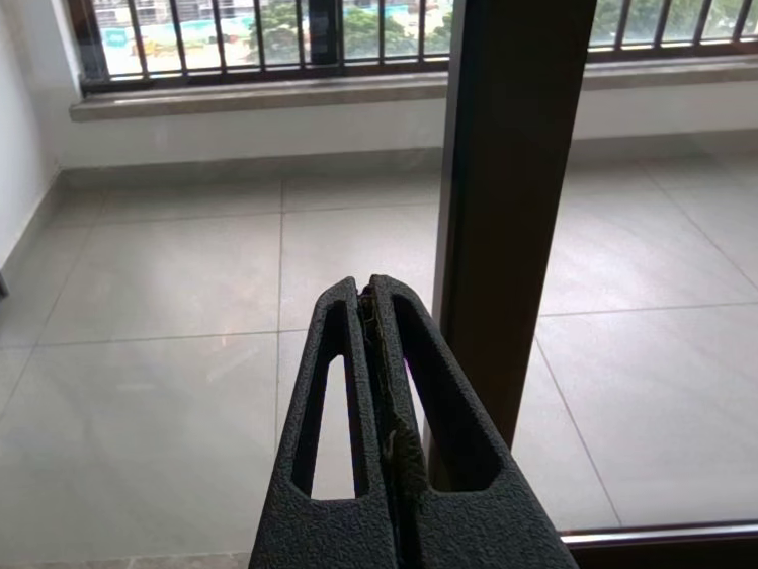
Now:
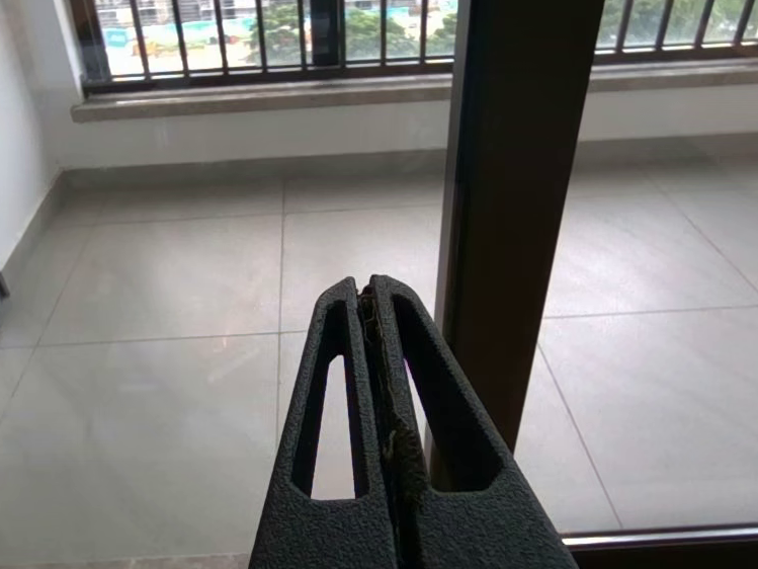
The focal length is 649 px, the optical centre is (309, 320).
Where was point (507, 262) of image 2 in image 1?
[502, 260]
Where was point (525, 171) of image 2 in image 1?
[520, 169]
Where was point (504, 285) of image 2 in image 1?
[500, 282]
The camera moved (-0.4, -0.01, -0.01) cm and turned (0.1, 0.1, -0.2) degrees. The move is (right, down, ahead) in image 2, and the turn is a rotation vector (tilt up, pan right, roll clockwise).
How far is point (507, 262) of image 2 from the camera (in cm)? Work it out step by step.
In image 1: (502, 260)
Lens distortion: small
Without the rotation = (502, 260) rotated by (-0.1, -0.1, 0.2) degrees = (501, 262)
Shift in x = 501 - 507 = -6 px, too small to triangulate
Depth ~ 50.2 cm
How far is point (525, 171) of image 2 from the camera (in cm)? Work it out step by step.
In image 1: (520, 169)
Lens distortion: small
Without the rotation = (520, 169) rotated by (-0.1, -0.1, 0.2) degrees = (519, 171)
Shift in x = 519 - 525 = -6 px, too small to triangulate
Depth ~ 45.2 cm
